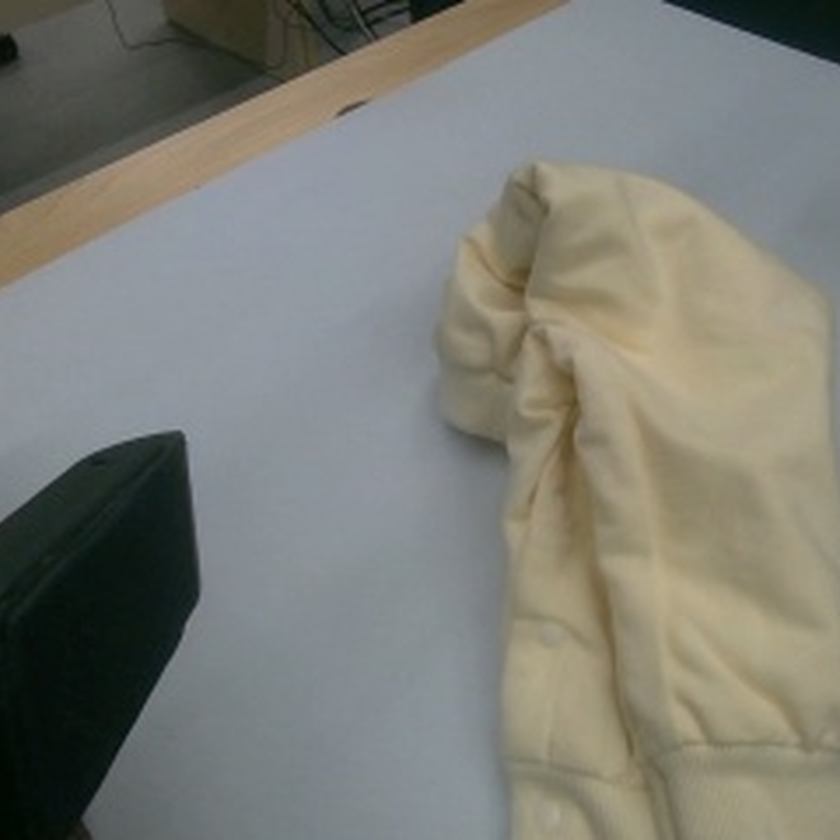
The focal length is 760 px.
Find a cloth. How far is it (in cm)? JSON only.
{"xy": [631, 337], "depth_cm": 26.2}
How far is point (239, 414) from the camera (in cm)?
33.2
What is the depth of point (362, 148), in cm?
47.0
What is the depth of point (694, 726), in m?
0.204
